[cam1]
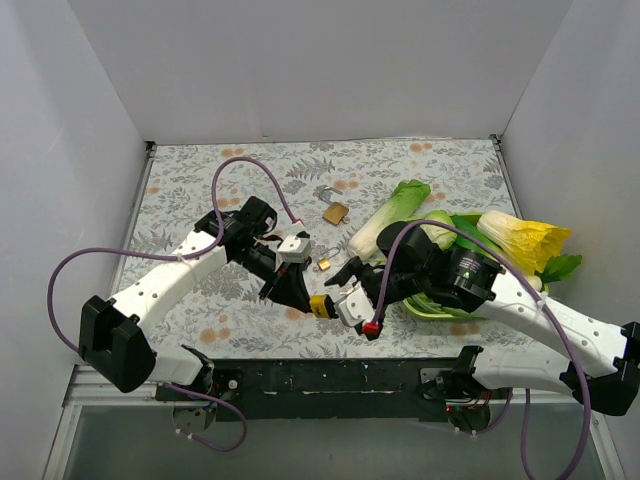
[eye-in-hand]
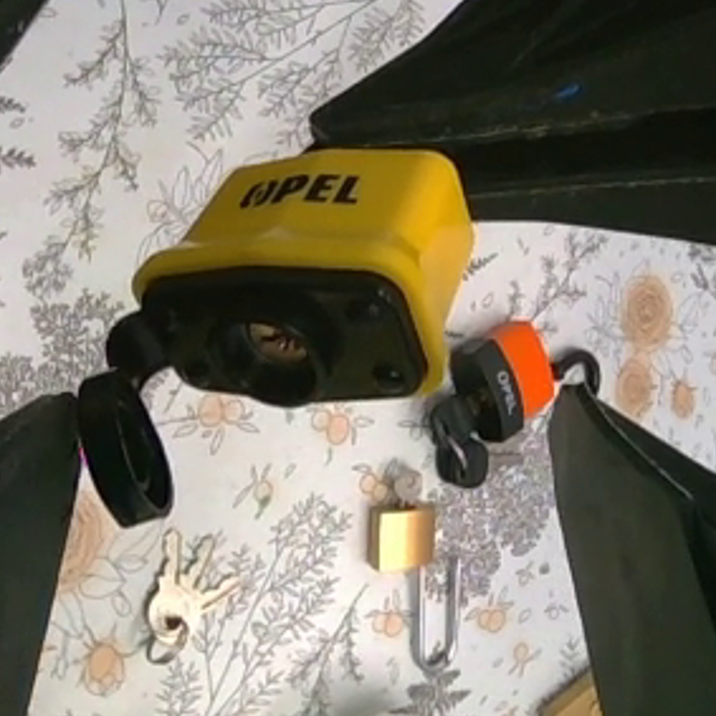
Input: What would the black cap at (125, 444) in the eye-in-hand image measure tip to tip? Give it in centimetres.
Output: Around 2.3cm long.
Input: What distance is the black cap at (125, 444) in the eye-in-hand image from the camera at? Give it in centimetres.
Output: Around 14.0cm.
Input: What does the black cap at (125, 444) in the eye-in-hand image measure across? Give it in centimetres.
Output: 1.2cm or so.
